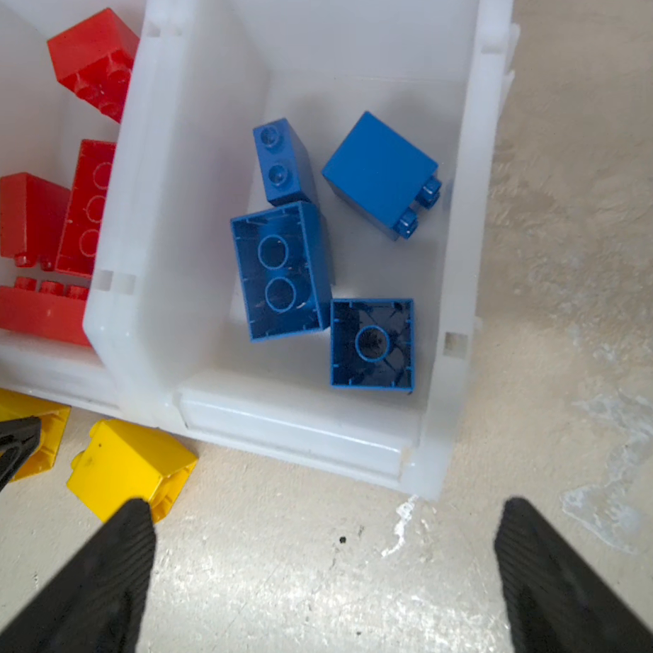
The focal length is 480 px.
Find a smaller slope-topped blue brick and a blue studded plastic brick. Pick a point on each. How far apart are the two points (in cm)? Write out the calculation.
Smaller slope-topped blue brick: pixel (383, 175), depth ≈ 19.9 cm
Blue studded plastic brick: pixel (279, 238), depth ≈ 19.0 cm
Offset across the image ≈ 4.9 cm
Depth offset = 19.9 - 19.0 = 0.9 cm
Straight-line distance = sqrt(offset across the image^2 + depth offset^2) = sqrt(4.9^2 + 0.9^2) = 5.0 cm
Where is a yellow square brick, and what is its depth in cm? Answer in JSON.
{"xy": [132, 462], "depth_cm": 20.9}
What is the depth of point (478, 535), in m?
0.206
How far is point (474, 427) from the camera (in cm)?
21.1
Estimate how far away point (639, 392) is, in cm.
19.9
